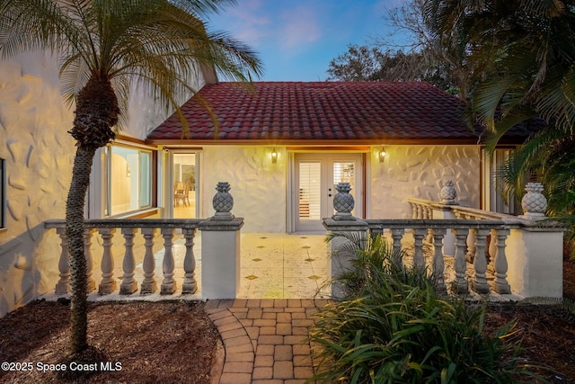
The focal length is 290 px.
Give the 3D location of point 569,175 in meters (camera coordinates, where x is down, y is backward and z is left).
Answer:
(-0.23, -4.20, -4.04)

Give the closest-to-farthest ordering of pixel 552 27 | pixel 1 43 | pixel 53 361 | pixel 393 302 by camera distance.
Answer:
pixel 393 302
pixel 53 361
pixel 1 43
pixel 552 27

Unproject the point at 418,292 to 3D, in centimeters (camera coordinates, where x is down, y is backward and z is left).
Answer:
(87, -252, -112)

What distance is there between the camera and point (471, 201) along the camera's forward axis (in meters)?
8.67

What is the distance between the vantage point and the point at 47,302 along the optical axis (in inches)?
161

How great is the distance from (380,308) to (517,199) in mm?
4756

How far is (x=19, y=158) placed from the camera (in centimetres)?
390

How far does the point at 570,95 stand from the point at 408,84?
29.8 ft

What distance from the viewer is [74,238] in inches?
109

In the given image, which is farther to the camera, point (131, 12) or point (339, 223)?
point (339, 223)

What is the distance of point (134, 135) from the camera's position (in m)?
7.05

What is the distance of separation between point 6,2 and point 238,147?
6.20 meters

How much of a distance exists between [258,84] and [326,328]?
11.2 m

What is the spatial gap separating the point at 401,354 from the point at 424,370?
0.57 feet

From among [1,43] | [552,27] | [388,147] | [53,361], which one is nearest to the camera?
[53,361]

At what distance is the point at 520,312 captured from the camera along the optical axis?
3.80m

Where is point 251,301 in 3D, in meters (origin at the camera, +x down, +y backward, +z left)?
(1.51, -4.05, 0.50)

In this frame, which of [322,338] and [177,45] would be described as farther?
[177,45]

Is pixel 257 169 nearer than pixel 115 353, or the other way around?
pixel 115 353

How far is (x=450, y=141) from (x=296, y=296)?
6166mm

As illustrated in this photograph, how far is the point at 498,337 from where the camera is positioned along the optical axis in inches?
84.9

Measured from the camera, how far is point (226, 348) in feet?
9.80

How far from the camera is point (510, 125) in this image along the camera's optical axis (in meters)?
5.30
